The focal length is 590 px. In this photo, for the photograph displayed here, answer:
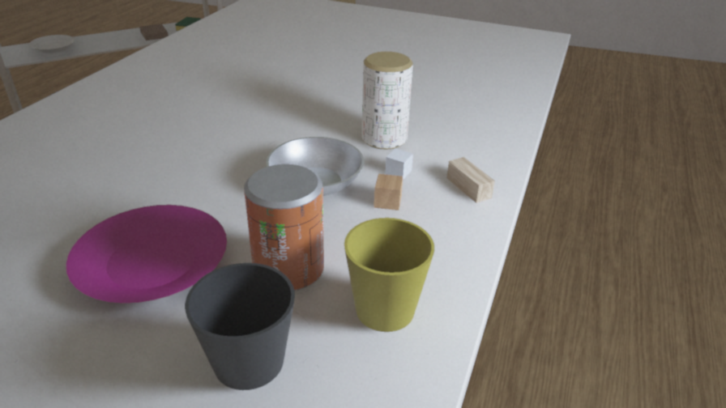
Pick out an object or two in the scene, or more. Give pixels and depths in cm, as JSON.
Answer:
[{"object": "plate", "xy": [146, 253], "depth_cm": 62.9}, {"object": "cup", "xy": [241, 313], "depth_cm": 52.8}, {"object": "block", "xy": [470, 180], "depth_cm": 72.6}]

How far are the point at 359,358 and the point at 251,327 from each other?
0.102m

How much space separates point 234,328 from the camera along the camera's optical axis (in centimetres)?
53.0

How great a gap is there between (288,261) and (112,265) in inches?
7.68

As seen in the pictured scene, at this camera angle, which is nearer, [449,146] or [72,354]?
[72,354]

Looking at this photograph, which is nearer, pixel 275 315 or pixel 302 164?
pixel 275 315

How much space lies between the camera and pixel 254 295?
521mm

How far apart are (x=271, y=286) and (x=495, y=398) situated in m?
1.184

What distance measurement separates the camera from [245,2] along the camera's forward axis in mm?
1380

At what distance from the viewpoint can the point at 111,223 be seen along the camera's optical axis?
0.650 m

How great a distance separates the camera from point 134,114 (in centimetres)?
90.1

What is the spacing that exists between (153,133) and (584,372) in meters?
1.305

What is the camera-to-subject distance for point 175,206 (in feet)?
2.214

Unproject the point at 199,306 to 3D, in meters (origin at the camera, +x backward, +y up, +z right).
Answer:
(-0.490, -0.085, -0.136)

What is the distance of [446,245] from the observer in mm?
658

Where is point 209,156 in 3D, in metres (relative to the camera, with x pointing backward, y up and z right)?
(-0.804, 0.065, -0.210)

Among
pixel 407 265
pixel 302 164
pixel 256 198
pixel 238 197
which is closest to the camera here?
pixel 256 198

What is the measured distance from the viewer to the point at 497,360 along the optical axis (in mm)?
1630
